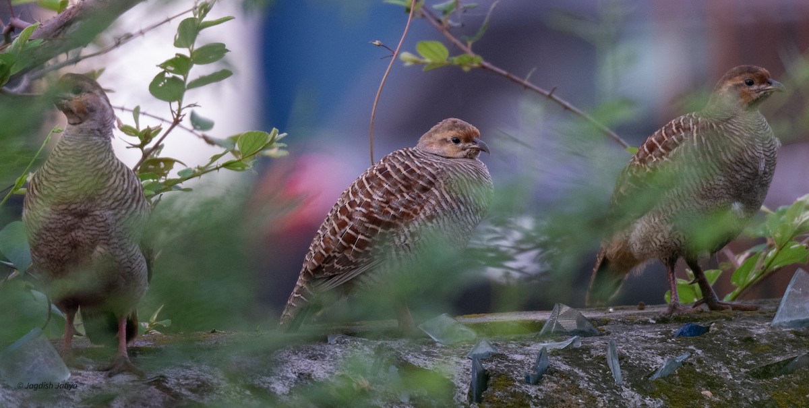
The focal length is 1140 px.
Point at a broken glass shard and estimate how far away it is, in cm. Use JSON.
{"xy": [567, 323], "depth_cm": 89.9}
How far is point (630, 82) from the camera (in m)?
0.498
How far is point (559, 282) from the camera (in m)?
0.498
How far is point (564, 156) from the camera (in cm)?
49.2
